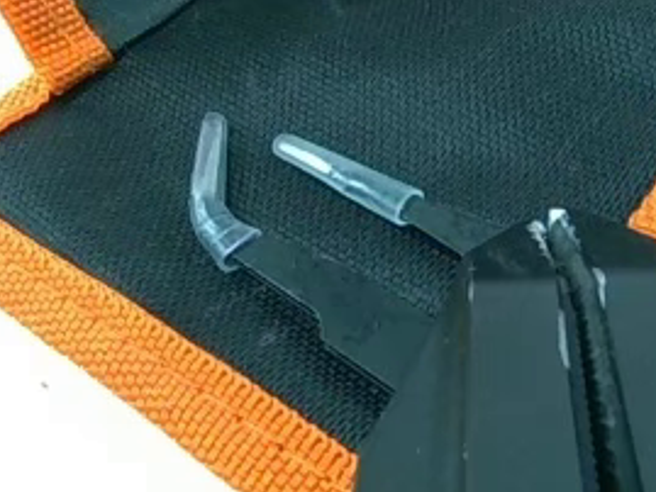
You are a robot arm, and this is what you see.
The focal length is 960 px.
Give me the depth of the surface at (269, 488). Roughly is fine.
=> about 4 inches
I want to know how far the surface at (588, 96) is from the camera. Roughly is fine.
=> about 5 inches
Is the surface at (508, 252) farther from the camera than the surface at (106, 390), or is it the other way around?
=> the surface at (106, 390)
So how far away from us is the surface at (552, 213) in this picture? Roughly is fine.
=> about 4 inches
What distance separates the surface at (347, 485) from the camera? Roughly is fine.
=> about 4 inches
What's the range from the camera to the surface at (371, 308)? Roughly is fine.
=> about 4 inches
